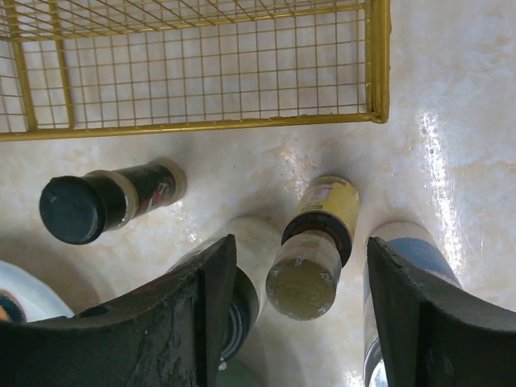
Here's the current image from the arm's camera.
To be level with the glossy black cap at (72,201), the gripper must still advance 1.7 in.
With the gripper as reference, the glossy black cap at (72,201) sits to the left.
